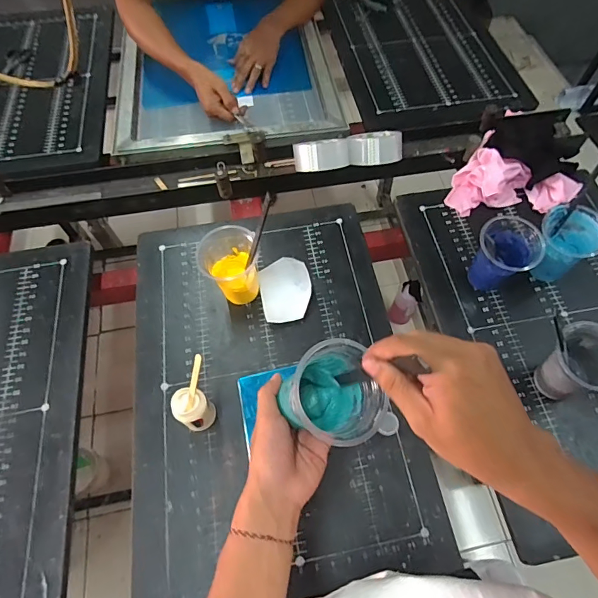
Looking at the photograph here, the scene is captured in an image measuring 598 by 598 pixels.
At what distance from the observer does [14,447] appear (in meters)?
0.593

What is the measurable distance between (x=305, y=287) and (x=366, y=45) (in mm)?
689

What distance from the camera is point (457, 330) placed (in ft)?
2.121

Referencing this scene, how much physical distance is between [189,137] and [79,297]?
362mm

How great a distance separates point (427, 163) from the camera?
32.39 inches

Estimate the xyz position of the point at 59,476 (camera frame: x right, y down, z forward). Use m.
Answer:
(-0.316, 0.233, 0.573)

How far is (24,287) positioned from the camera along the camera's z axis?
69.7 centimetres

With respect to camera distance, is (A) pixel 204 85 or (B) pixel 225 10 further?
(B) pixel 225 10

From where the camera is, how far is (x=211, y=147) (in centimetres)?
80.9

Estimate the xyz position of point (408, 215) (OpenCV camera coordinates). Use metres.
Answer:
(0.202, -0.154, 0.754)

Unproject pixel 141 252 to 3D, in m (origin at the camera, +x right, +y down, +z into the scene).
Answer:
(-0.270, -0.081, 0.726)

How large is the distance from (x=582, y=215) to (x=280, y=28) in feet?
2.383

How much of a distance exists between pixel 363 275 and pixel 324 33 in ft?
2.370

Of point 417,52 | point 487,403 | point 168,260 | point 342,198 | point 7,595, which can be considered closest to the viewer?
point 487,403

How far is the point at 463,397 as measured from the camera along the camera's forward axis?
27.2 cm

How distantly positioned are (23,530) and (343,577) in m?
0.402

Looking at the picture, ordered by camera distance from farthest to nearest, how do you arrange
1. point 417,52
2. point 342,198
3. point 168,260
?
point 342,198 → point 417,52 → point 168,260

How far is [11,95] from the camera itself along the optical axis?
903 mm

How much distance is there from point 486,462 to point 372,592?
182 mm

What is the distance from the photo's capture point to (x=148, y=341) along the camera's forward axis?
2.149 ft

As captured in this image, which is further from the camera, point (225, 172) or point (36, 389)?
point (225, 172)

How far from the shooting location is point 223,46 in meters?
0.990

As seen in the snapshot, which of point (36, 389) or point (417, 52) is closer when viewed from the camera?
point (36, 389)
